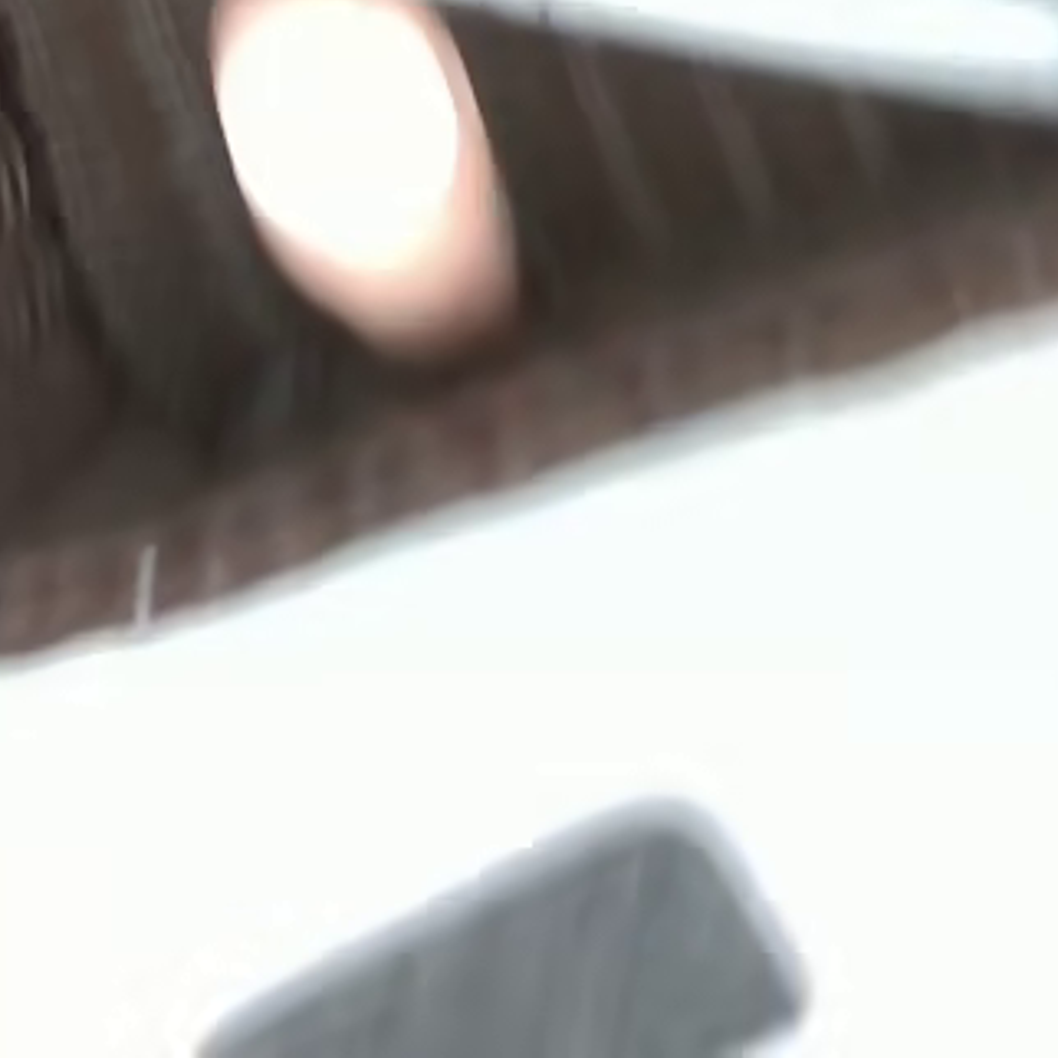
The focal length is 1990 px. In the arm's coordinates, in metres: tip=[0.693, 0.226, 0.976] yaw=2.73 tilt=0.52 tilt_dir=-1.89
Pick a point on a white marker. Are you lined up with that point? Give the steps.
White marker: at (921, 21)
Spot straight below the gripper: (529, 601)
Error right in the image ≈ 0.061 m
Error up in the image ≈ 0.091 m
Image right, in the arm's axes = (cos(yaw), sin(yaw)) = (cos(2.73), sin(2.73)) = (-0.916, 0.400)
Image up, in the arm's axes = (-sin(yaw), cos(yaw)) = (-0.400, -0.916)
Move = error right × image right + error up × image up = 0.061 × (-0.916, 0.400) + 0.091 × (-0.400, -0.916) = (-0.092, -0.059) m
Target = tip + move = (0.693, 0.226) + (-0.092, -0.059) = (0.601, 0.167) m
Distance to move = √((-0.092)² + (-0.059)²) = 0.109 m
Lined up (within 0.02 m)? 0.109 ≥ 0.02, so no
